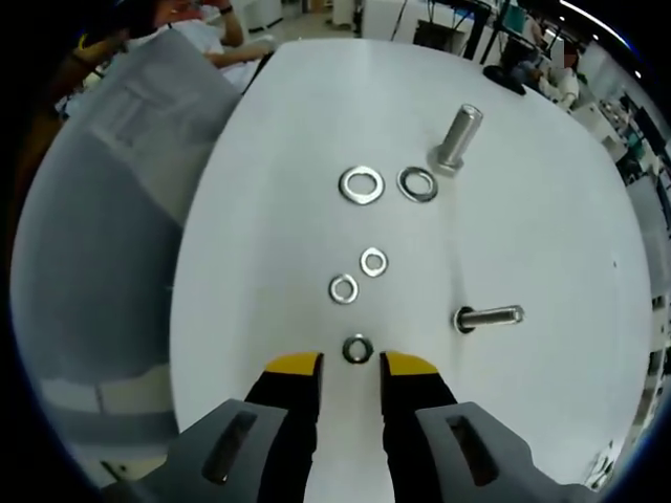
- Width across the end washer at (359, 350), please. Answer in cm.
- Approximately 1.9 centimeters.
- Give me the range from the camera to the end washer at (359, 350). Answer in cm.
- I'd estimate 12.8 centimeters.
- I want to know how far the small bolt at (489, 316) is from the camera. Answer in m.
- About 0.099 meters from the camera.
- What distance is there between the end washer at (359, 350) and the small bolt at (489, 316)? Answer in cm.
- Around 8.0 centimeters, point to point.
